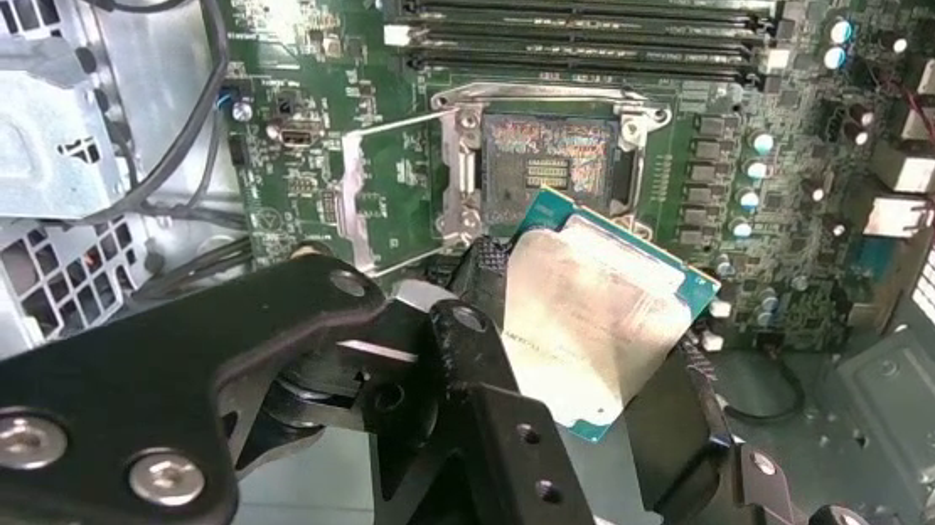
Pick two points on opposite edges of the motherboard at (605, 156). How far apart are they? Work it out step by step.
True size ≈ 29.7 cm
Endpoints: (231, 156), (930, 156)
Size in pixels = 930 - 231 = 699 px
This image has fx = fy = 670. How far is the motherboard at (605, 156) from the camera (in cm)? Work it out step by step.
Depth = focal length · true size / size in pixels = 670 · 29.7 / 699 = 28.5 cm
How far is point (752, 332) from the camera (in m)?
0.349
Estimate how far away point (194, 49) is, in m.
0.287
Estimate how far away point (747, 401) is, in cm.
32.4
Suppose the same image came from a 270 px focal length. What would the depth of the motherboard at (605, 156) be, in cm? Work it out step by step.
Depth = focal length · true size / size in pixels = 270 · 29.7 / 699 = 11.5 cm
